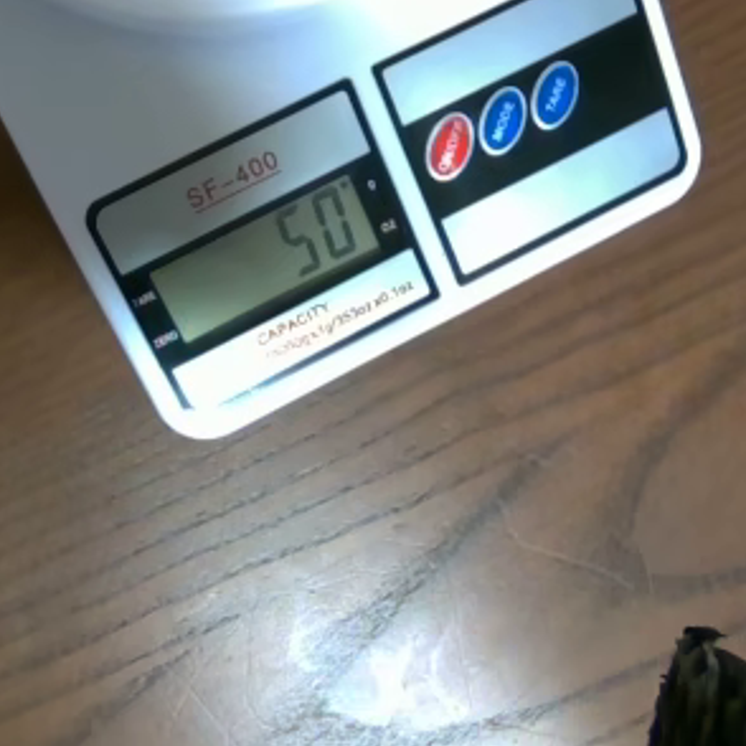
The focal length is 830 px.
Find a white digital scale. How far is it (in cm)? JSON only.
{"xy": [338, 130], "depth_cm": 18.7}
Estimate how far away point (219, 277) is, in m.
0.189
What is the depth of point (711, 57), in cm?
22.0
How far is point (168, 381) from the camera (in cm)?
19.2
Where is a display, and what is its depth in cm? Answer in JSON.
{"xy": [310, 237], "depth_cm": 19.1}
